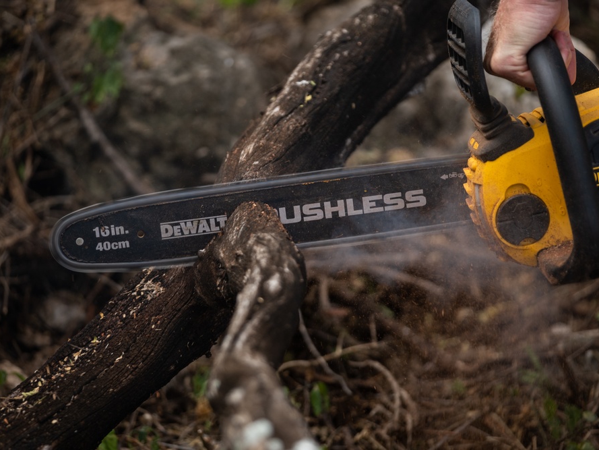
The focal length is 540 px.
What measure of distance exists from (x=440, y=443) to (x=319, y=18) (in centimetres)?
307

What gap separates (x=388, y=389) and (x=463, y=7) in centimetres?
155

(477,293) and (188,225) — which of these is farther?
(477,293)

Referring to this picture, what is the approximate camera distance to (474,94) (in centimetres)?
134

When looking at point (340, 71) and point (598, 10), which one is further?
point (598, 10)

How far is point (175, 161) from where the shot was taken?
10.1ft

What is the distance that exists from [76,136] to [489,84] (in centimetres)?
245

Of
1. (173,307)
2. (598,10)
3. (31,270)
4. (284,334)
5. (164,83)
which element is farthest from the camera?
(598,10)

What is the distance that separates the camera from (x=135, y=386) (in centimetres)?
159

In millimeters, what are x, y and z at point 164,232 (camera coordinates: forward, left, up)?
(1672, 421, -23)

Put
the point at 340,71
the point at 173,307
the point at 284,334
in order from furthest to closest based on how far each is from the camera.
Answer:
the point at 340,71
the point at 173,307
the point at 284,334

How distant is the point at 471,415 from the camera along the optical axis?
2119mm

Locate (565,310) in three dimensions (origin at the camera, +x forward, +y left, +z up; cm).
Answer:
(264, -129, -41)

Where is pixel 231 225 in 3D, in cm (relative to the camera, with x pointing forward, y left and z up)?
(150, 19, 0)

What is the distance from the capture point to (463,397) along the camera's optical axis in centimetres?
223

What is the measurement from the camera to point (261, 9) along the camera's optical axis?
4656mm

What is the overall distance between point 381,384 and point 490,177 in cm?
119

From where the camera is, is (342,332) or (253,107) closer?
(342,332)

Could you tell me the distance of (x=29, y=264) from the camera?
8.68 ft

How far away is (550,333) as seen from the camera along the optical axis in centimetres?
249

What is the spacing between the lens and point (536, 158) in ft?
4.67

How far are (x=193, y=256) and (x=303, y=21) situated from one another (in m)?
3.00

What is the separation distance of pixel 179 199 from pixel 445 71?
2.49 m
